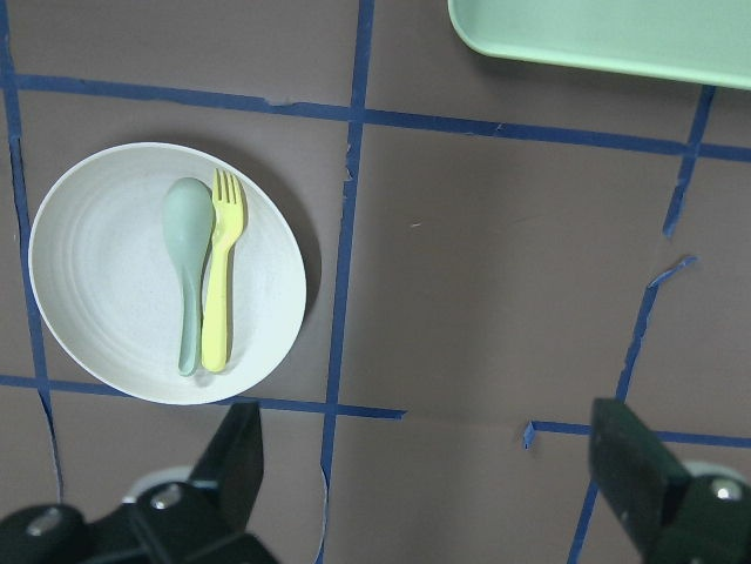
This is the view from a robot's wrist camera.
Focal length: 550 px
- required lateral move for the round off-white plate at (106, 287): left
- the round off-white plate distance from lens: 420 mm
